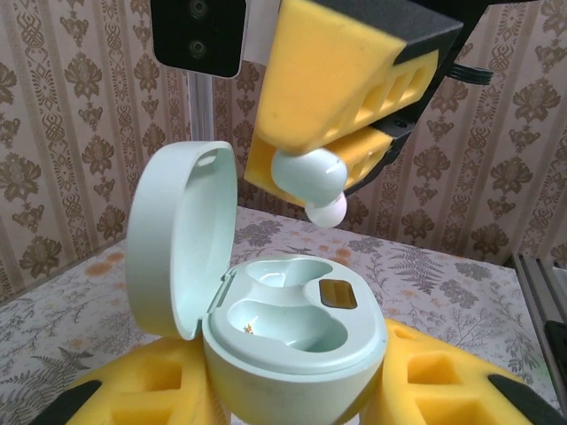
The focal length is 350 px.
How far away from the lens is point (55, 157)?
1.812ft

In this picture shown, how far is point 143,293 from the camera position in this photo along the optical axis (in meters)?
0.057

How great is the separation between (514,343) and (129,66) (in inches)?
30.71

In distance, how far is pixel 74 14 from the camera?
0.533 metres

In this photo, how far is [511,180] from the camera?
63.8 centimetres

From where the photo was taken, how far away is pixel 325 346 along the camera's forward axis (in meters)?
0.072

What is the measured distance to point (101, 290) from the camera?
0.525m

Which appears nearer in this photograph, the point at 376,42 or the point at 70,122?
the point at 376,42

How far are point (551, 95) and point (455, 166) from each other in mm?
184

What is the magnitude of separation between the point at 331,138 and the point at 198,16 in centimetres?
10.4

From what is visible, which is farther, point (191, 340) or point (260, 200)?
point (260, 200)

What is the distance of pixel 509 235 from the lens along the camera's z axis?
0.674 meters

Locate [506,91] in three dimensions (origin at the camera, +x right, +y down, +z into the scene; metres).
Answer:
(0.382, -0.211, 0.594)

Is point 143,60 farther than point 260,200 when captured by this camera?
No

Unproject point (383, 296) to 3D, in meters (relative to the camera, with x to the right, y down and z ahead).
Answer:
(0.153, 0.132, 0.547)

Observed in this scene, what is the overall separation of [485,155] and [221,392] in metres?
0.706

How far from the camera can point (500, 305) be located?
0.540 m
